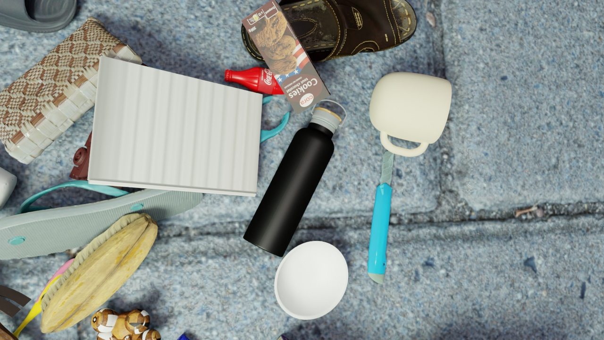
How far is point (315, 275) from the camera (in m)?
0.592
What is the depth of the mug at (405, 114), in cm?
62.9
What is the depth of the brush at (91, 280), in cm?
53.7
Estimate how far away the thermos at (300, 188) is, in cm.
60.8
